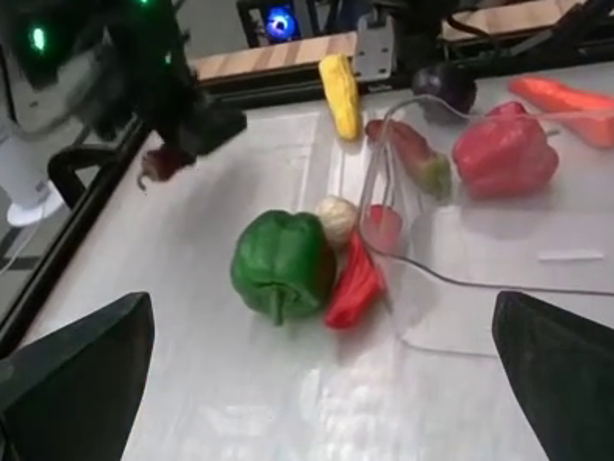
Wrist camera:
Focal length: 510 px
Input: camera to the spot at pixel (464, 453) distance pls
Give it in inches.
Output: 12.1 in or so.
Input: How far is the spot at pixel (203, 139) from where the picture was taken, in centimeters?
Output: The camera is 44.8 cm from the spot at pixel (203, 139).
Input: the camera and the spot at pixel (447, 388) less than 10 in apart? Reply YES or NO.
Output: NO
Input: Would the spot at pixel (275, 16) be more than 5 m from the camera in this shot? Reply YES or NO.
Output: NO
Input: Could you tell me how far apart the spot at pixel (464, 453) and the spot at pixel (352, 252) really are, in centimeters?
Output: About 16.2 cm, straight-line.
